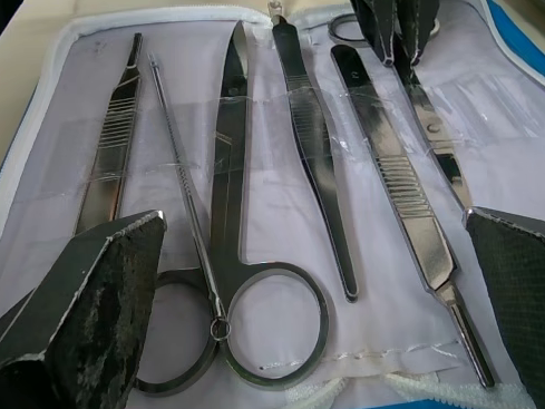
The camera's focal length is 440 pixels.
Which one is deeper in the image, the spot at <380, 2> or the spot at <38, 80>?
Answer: the spot at <38, 80>
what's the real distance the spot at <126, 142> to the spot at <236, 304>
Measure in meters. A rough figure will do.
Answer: approx. 0.07 m
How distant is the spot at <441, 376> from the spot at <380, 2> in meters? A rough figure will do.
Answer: approx. 0.11 m
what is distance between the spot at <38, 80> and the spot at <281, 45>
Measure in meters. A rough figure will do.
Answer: approx. 0.09 m
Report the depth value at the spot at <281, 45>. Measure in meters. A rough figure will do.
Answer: approx. 0.17 m
